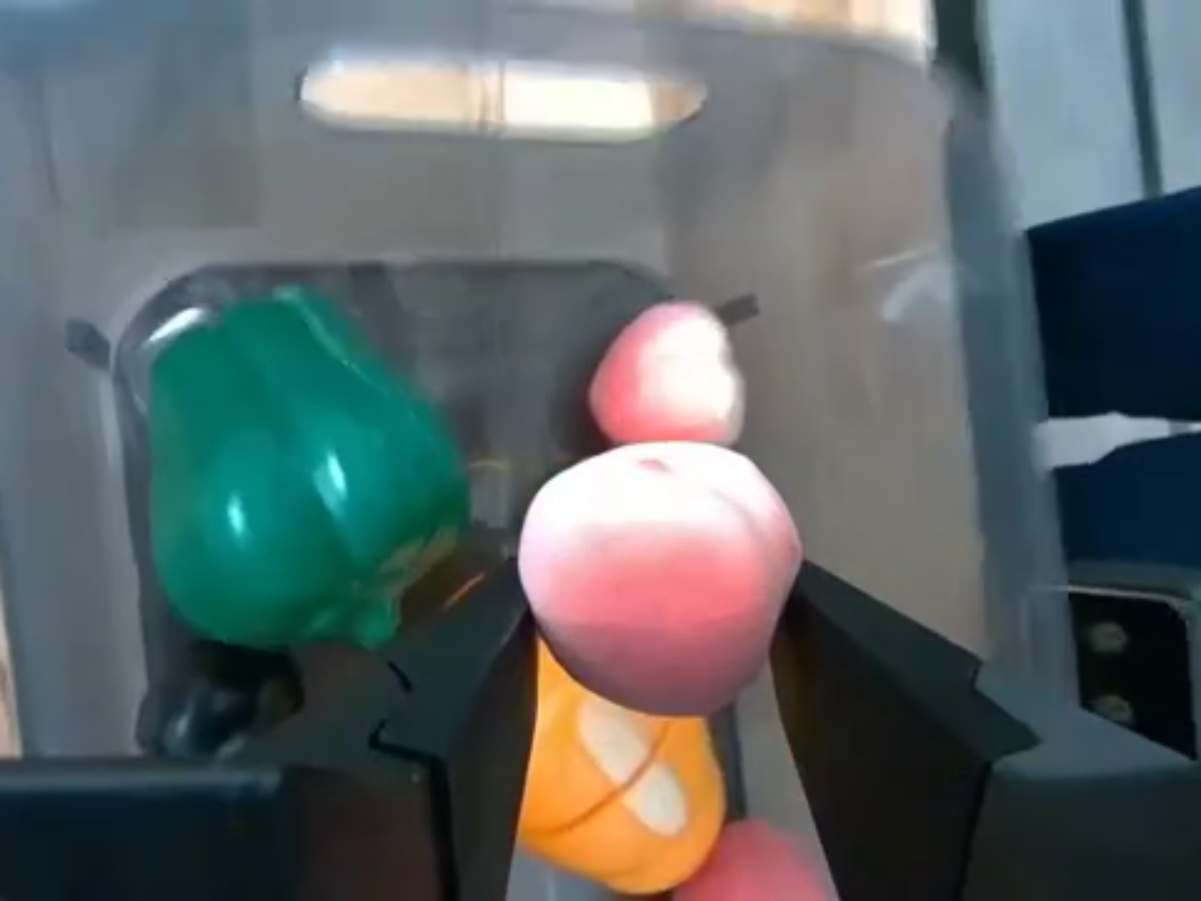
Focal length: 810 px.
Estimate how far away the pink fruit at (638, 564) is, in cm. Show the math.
Real size ~ 2.9 cm
Edges: (523, 524), (776, 612)
Size in the image = sqrt((776 - 523)**2 + (612 - 524)**2) = 268 px
Depth = focal length * real size / size in the image = 810 * 2.9 / 268 = 8.8 cm
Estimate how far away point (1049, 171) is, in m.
1.504
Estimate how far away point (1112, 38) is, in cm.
161.7
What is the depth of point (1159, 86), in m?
1.703
